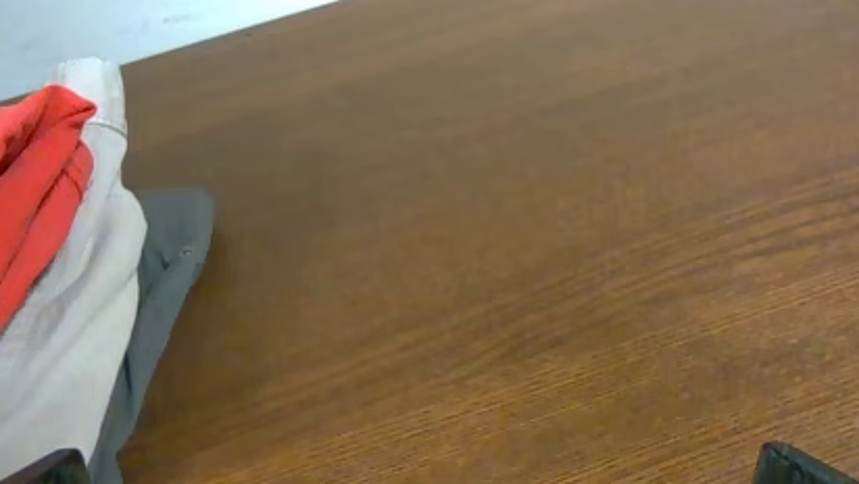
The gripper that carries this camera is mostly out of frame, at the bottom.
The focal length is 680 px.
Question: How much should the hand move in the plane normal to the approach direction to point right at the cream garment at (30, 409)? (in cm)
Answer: left by 13.5 cm / down by 7.9 cm

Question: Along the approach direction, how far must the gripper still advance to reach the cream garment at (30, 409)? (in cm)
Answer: 10.9 cm

